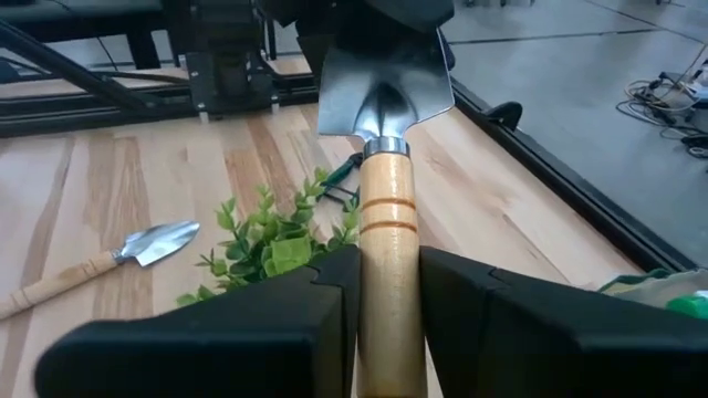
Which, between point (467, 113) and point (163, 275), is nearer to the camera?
point (163, 275)

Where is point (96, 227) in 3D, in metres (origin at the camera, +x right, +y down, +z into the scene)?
(-0.268, 0.027, 0.372)

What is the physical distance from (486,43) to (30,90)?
378.4 centimetres

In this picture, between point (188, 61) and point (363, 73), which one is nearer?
point (363, 73)

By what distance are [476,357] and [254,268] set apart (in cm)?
15.4

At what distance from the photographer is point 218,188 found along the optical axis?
0.431 metres

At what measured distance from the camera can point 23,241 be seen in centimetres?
35.1

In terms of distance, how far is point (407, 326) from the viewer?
0.279 ft

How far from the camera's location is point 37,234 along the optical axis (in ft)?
1.174

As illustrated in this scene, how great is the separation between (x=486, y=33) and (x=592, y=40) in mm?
1164

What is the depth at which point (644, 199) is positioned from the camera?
1.937 m

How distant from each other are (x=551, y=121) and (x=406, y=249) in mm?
2819

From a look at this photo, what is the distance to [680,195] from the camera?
1997 millimetres

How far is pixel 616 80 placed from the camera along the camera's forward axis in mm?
3114

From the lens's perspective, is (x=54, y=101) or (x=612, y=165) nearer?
(x=54, y=101)

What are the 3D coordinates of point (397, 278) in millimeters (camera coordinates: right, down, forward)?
(11, 19, 90)

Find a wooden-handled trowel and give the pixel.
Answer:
[386,132]

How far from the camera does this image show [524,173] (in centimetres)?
51.2
